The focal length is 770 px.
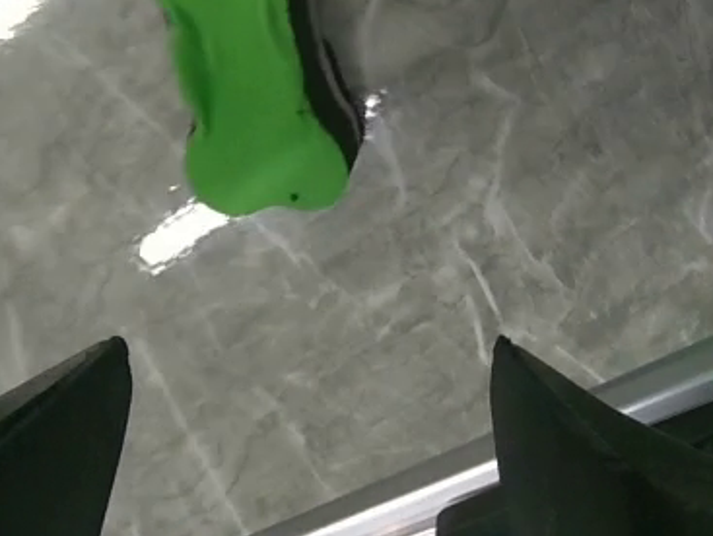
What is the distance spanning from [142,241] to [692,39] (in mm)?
143

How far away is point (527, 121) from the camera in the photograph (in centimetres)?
17.5

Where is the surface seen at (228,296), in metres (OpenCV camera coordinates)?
(-0.036, 0.008, 0.214)

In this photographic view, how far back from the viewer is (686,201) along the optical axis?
181mm

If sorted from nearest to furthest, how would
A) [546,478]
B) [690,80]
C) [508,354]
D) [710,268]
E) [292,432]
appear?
1. [546,478]
2. [508,354]
3. [690,80]
4. [710,268]
5. [292,432]

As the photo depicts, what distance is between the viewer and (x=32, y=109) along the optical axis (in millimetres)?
188

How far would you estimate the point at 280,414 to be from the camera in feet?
0.780

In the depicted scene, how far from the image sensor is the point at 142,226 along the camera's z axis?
0.204 metres

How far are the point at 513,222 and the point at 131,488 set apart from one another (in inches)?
6.64

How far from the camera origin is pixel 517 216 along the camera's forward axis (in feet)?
0.619

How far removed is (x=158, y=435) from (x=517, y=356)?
6.13 inches

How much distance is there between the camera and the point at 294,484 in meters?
0.256

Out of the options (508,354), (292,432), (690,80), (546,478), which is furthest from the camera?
(292,432)

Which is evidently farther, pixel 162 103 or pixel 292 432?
pixel 292 432

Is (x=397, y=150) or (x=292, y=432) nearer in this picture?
(x=397, y=150)

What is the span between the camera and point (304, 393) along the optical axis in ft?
0.759

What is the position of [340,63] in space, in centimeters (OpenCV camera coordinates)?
(-0.4, -4.6, 17.2)

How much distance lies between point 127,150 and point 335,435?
0.108 m

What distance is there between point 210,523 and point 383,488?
0.069 m

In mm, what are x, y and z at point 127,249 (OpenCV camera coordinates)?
(-63, -5, 209)

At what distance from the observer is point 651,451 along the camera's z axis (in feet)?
0.302

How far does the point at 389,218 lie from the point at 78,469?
100mm
